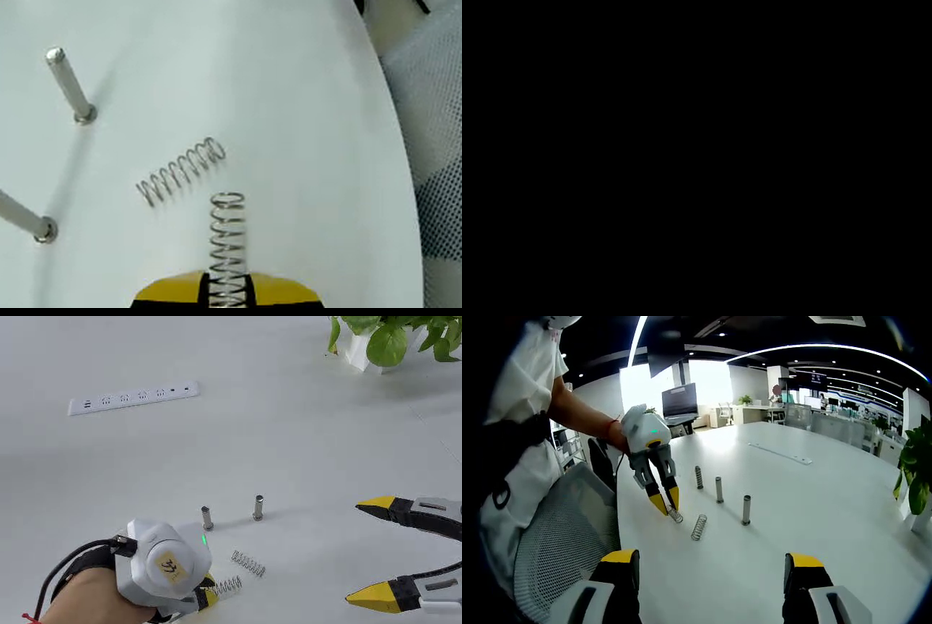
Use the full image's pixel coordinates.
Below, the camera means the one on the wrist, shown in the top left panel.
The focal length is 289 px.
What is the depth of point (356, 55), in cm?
22.9
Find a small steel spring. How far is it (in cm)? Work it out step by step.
Pixel: (224, 227)
Edges: (209, 250), (245, 250)
Span in the image = 245 - 209 = 36 px
Real span ≈ 1.8 cm
Distance from the camera = focal length · real span / span in the image = 289 · 1.8 / 36 = 14.5 cm
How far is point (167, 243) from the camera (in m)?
0.144
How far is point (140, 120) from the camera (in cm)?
18.3
